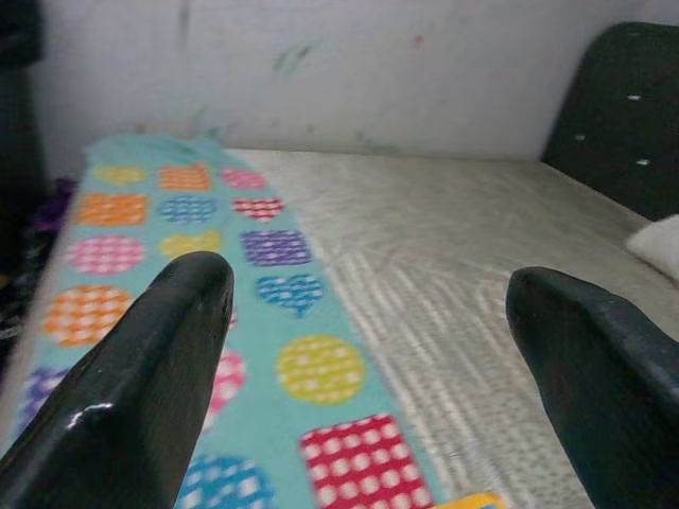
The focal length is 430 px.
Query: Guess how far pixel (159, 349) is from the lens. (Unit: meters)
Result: 0.064 m
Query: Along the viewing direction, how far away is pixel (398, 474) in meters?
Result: 0.501 m
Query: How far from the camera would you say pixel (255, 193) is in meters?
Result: 1.052 m
